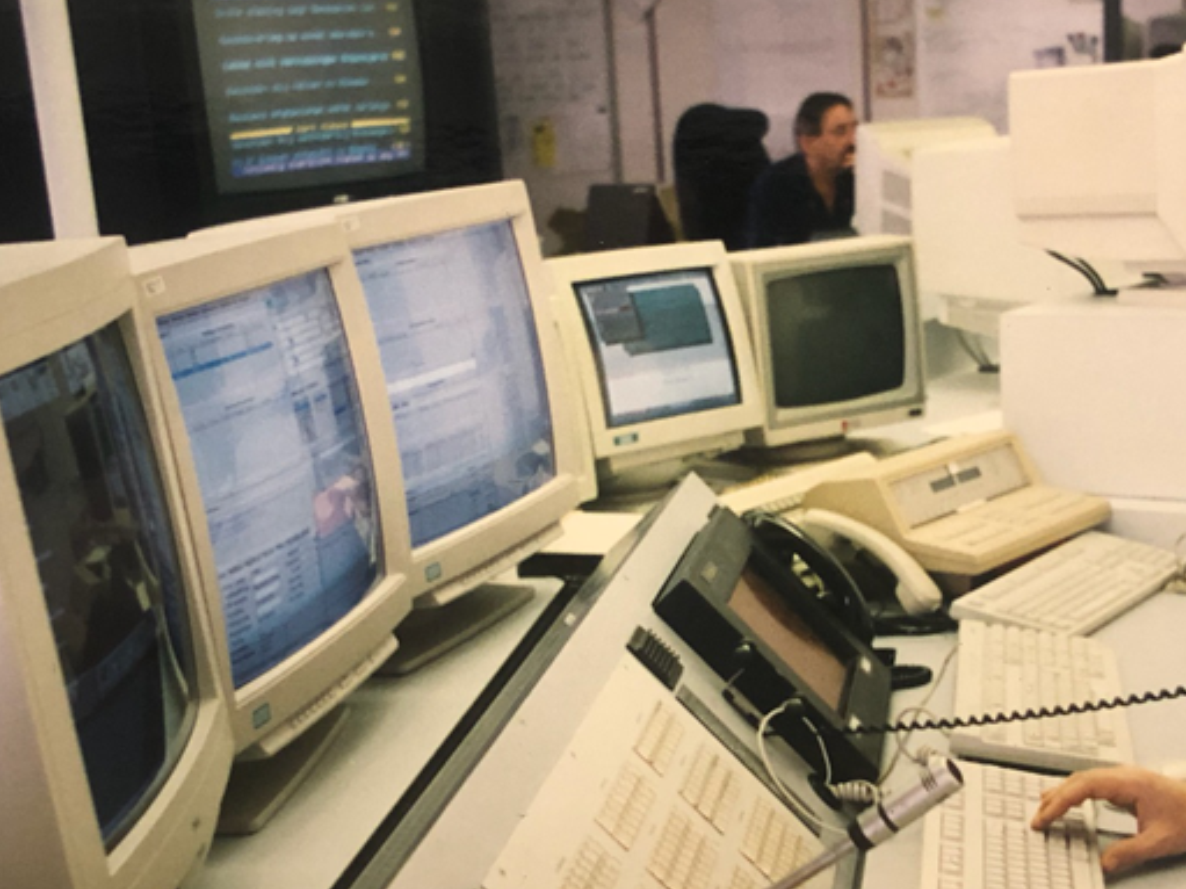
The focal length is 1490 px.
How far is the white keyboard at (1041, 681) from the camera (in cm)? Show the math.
Opposite edges: (954, 709), (1133, 709)
True size ≈ 20.4 cm
Apparent size = 1133 - 954 = 179 px
Depth = focal length × true size / apparent size = 1490 × 20.4 / 179 = 169.8 cm
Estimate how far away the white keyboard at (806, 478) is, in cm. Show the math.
Opposite edges: (730, 509), (877, 458)
True size ≈ 22.3 cm
Apparent size = √((877 - 730)² + (509 - 458)²) = 156 px
Depth = focal length × true size / apparent size = 1490 × 22.3 / 156 = 213.0 cm
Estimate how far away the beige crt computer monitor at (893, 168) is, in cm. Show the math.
Opposite edges: (856, 134), (998, 134)
True size ≈ 33.9 cm
Apparent size = 998 - 856 = 142 px
Depth = focal length × true size / apparent size = 1490 × 33.9 / 142 = 355.7 cm
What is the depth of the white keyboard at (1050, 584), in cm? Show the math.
Opposite edges: (949, 612), (1181, 564)
True size ≈ 32.4 cm
Apparent size = √((1181 - 949)² + (612 - 564)²) = 237 px
Depth = focal length × true size / apparent size = 1490 × 32.4 / 237 = 203.7 cm
